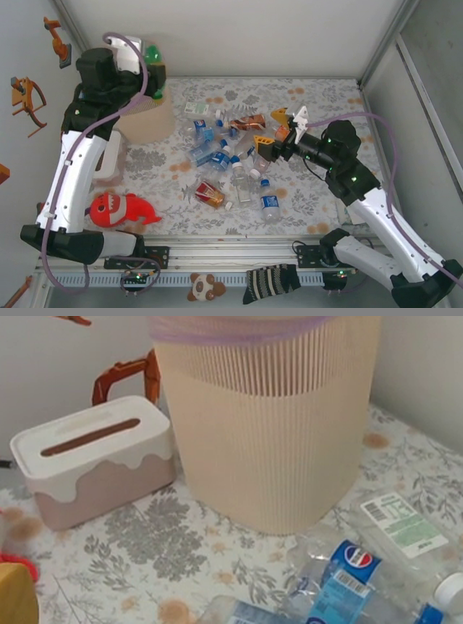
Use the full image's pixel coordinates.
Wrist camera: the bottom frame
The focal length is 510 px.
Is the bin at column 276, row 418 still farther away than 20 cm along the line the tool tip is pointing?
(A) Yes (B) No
(A) Yes
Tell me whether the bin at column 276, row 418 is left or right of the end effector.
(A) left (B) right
(B) right
